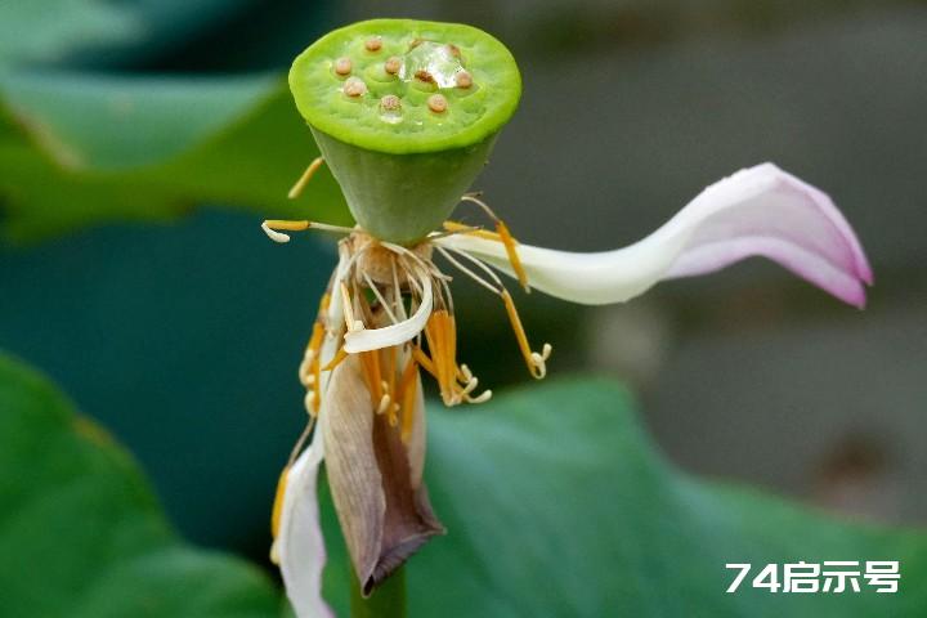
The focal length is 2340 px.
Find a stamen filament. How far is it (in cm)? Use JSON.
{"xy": [523, 341], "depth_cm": 41.1}
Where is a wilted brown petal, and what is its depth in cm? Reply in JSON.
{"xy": [374, 479], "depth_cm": 40.2}
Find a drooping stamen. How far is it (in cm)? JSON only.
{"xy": [504, 240], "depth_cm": 41.7}
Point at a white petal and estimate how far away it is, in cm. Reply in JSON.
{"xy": [704, 245], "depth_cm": 42.2}
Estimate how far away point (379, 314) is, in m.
0.419
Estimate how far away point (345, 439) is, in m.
0.406
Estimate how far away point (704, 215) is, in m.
0.414
